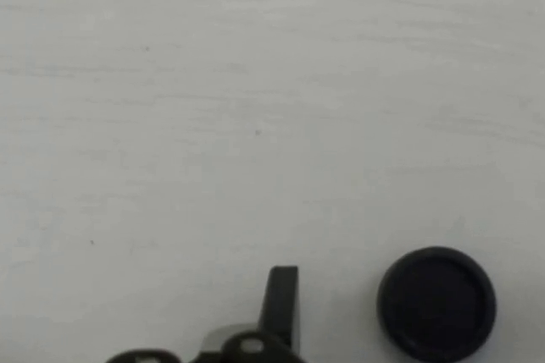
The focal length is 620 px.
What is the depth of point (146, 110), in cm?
17.3
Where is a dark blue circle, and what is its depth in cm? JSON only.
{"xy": [437, 305], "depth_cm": 16.6}
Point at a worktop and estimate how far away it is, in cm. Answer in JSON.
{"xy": [120, 121], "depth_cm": 17.2}
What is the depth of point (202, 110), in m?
0.175
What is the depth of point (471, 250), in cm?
17.6
